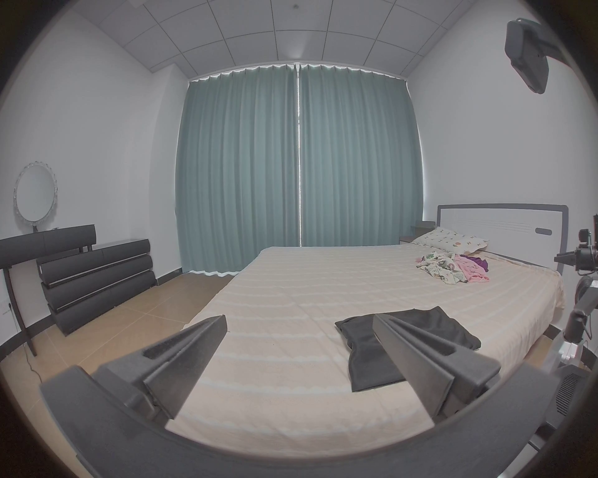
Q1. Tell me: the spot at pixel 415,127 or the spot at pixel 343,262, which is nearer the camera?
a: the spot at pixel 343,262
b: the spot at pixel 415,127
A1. a

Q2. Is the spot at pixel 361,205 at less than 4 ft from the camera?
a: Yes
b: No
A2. b

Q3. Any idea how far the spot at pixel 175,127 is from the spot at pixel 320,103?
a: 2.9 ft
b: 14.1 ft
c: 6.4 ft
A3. c

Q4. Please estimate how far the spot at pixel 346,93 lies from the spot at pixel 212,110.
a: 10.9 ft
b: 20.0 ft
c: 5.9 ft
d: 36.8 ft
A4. c

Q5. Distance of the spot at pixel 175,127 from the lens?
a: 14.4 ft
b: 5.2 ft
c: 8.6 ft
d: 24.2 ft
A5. b

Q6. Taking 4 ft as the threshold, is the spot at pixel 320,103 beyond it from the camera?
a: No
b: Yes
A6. b

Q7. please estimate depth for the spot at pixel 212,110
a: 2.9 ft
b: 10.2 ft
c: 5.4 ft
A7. c

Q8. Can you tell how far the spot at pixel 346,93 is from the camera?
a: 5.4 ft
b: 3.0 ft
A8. a

